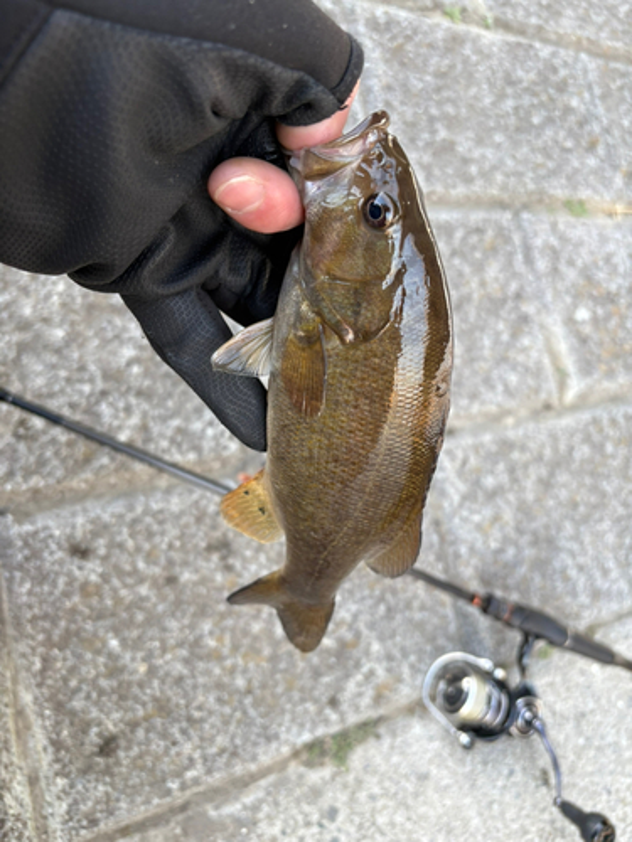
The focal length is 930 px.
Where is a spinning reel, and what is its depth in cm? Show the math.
Pixel: (498, 716)
Endpoints: (440, 657), (614, 841)
Size in pixels = √((614 - 440)² + (841 - 657)²) = 253 px
Physical size ≈ 14.0 cm
Distance = focal length · physical size / size in pixels = 930 · 14.0 / 253 = 51.5 cm
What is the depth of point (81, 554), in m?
0.48
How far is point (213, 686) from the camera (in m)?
0.49
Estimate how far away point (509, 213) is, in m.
0.65
